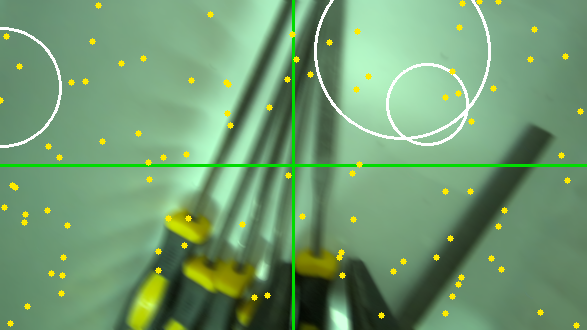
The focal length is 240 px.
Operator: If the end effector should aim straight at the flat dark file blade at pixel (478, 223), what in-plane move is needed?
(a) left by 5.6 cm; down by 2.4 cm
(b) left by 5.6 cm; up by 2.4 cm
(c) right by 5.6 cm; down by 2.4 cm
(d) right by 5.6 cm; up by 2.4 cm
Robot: d
